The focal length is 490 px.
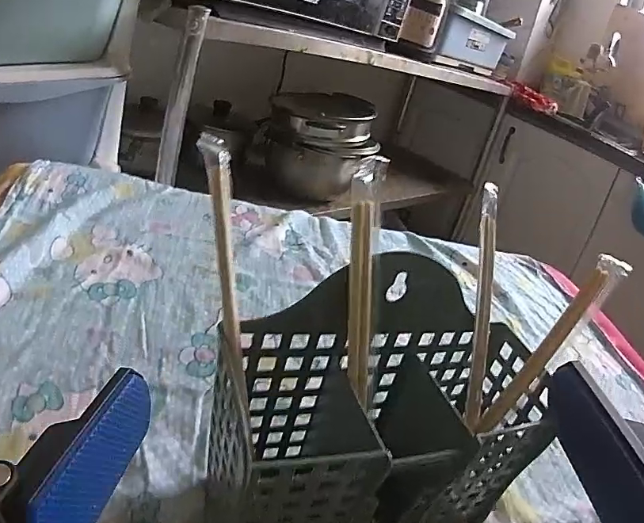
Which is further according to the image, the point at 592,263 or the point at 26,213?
the point at 592,263

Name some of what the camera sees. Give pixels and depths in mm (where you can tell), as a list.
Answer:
- dark green slotted utensil caddy [344, 451]
- cartoon-cat tablecloth [27, 340]: 316 mm

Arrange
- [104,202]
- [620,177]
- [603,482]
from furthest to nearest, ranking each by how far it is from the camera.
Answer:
[620,177] > [104,202] > [603,482]

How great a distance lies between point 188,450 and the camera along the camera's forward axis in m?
0.285

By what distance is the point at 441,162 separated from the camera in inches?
65.01

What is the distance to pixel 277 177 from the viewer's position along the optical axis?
103.2cm

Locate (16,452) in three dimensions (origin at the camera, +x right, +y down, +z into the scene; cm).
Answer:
(-18.4, 11.6, 23.5)

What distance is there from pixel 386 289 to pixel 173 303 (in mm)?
233

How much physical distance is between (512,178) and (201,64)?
1.039 m

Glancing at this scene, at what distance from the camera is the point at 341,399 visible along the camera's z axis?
0.237 m

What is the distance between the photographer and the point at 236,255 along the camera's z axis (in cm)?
50.1

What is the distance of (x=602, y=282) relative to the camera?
0.221 metres

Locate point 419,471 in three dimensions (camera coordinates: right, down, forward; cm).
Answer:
(4.7, 10.3, 22.1)

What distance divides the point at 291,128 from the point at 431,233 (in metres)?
0.855

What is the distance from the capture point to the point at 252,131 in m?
1.064

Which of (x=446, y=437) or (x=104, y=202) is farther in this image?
(x=104, y=202)

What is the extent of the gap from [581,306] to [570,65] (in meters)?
1.904

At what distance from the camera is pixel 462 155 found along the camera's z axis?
1.594m
